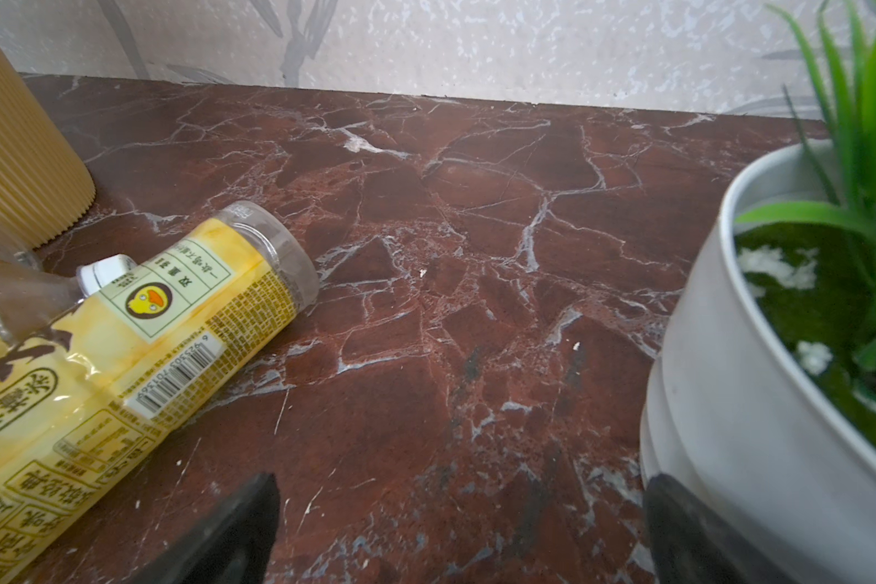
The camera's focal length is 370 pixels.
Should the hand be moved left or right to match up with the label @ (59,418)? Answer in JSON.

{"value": "left"}

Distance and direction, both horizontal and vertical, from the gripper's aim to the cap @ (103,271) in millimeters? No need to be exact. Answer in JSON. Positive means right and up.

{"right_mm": -177, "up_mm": 5}

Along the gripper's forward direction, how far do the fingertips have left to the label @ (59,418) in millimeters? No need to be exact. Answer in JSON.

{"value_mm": 37}

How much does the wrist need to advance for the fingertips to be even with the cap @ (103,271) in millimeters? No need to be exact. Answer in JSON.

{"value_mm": 111}

